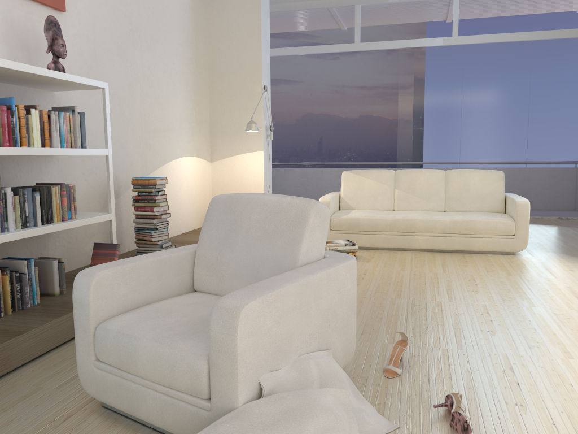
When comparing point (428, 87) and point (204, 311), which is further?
point (428, 87)

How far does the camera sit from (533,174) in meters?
7.87

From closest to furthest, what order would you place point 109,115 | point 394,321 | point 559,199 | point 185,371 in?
point 185,371
point 394,321
point 109,115
point 559,199

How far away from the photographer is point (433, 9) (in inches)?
340

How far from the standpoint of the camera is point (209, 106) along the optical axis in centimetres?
634

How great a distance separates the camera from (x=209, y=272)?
7.85 ft

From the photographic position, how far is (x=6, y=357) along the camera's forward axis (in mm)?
2403

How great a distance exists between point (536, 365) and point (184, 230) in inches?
162

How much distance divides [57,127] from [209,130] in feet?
10.8

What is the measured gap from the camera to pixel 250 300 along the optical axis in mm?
1639

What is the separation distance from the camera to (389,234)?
17.8ft

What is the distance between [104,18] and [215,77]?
215 centimetres

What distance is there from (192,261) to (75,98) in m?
2.17

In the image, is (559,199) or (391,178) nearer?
(391,178)

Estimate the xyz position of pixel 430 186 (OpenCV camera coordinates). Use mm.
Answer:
(1641, -350, 5810)

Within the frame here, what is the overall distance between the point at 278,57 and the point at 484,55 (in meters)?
6.31

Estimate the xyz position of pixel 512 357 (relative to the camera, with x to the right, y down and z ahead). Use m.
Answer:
(1.14, 0.72, 2.57)

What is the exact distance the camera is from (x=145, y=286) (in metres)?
2.25

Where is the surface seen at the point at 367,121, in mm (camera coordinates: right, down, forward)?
(2254, -2723, 14329)

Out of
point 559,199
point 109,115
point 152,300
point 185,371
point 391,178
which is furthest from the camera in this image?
point 559,199

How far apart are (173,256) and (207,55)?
14.7 ft

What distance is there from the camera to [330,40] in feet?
46.0

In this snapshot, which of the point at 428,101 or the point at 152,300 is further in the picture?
the point at 428,101
